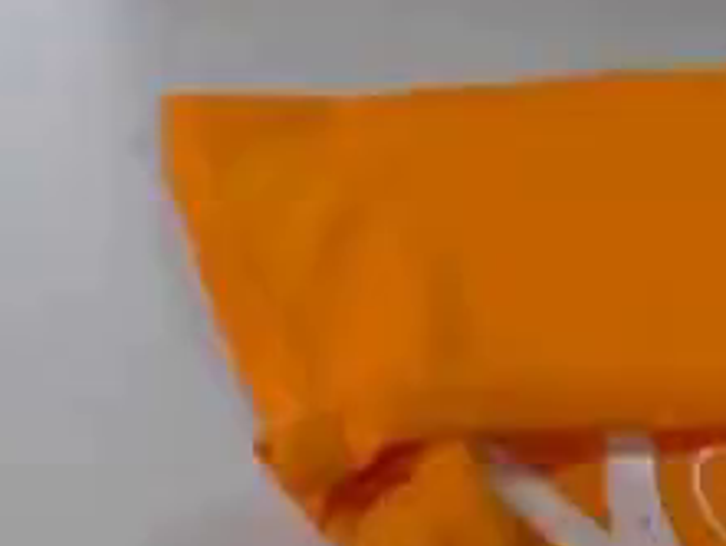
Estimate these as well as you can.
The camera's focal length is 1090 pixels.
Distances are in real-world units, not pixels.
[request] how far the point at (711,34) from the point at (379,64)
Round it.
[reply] 18 centimeters
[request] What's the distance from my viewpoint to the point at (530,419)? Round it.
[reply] 30 centimeters
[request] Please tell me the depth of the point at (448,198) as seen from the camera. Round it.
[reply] 41 centimeters
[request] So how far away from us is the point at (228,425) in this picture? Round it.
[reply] 31 centimeters
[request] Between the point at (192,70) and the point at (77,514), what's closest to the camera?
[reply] the point at (77,514)
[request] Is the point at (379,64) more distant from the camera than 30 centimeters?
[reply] yes
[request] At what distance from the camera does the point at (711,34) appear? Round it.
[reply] 57 centimeters
